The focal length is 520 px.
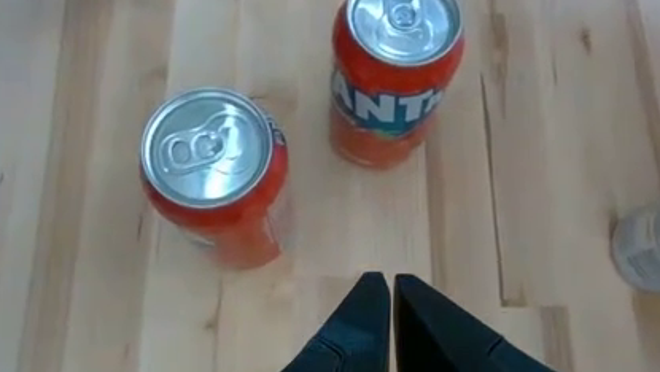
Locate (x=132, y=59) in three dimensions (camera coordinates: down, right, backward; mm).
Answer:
(-88, -137, -369)

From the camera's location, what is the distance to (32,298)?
316 millimetres

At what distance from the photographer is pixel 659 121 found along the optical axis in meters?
0.364

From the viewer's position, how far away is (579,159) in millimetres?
353

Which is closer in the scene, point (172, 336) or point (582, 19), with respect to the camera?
point (172, 336)

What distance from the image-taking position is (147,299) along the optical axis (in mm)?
317

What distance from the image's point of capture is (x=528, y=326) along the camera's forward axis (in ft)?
1.035

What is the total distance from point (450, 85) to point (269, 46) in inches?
5.21

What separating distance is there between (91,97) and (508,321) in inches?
12.32

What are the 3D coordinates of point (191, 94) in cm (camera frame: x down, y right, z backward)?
(-3.9, -5.9, -22.7)

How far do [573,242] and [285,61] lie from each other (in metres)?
0.233

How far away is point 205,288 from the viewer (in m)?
0.319

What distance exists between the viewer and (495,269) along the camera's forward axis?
0.327 m

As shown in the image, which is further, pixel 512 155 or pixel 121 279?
pixel 512 155

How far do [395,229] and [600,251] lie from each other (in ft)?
0.451

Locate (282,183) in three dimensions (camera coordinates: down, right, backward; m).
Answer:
(-0.001, -0.021, -0.231)

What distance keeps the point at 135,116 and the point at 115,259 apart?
98 millimetres

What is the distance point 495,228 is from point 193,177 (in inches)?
8.17

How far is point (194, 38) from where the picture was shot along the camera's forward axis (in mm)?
376

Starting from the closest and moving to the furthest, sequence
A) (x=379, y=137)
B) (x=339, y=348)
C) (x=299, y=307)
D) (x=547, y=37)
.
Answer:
(x=339, y=348) → (x=379, y=137) → (x=299, y=307) → (x=547, y=37)

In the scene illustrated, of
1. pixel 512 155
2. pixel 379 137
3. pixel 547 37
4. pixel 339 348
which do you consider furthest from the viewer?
pixel 547 37

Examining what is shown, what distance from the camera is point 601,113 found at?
36.5cm

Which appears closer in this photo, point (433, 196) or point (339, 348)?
point (339, 348)
